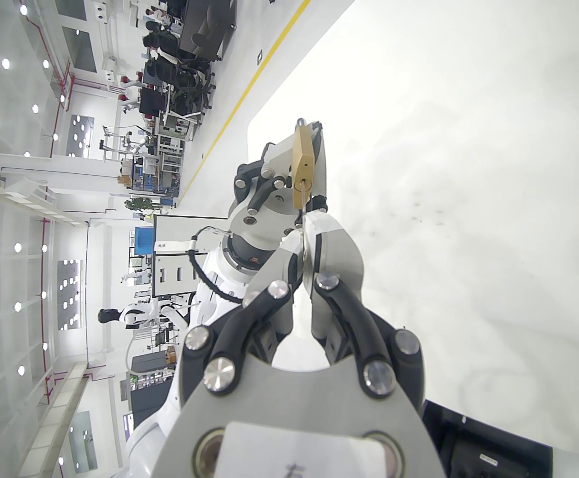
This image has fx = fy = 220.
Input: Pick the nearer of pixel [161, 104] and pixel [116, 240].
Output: pixel [161, 104]
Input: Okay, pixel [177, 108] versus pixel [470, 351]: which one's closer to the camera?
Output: pixel [470, 351]
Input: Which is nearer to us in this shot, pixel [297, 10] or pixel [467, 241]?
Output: pixel [467, 241]
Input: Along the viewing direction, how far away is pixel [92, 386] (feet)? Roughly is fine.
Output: 14
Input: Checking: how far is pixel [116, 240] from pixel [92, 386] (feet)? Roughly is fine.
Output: 11
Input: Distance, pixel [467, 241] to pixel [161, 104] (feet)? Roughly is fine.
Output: 17
